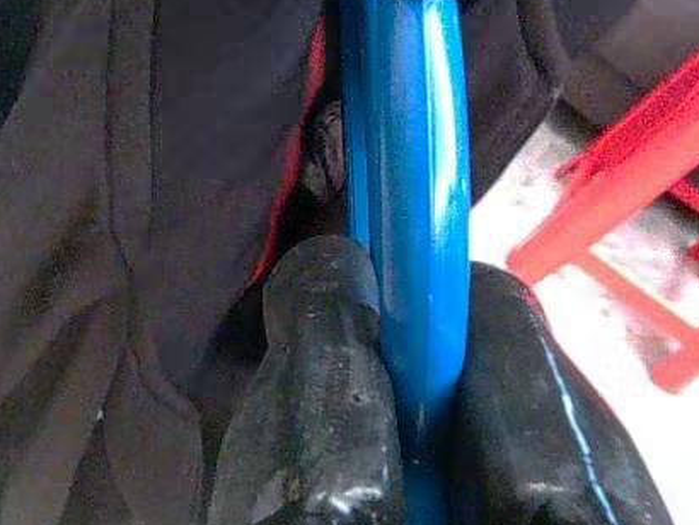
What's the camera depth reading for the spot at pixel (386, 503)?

5.8 centimetres

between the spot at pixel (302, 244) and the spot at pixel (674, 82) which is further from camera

the spot at pixel (674, 82)

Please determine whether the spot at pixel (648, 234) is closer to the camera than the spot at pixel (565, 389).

no

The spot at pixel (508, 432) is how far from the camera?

6.2 centimetres

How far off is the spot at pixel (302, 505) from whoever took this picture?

5.7 centimetres

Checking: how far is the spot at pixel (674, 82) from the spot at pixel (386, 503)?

114.1 centimetres

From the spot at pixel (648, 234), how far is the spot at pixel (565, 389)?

126.6 centimetres

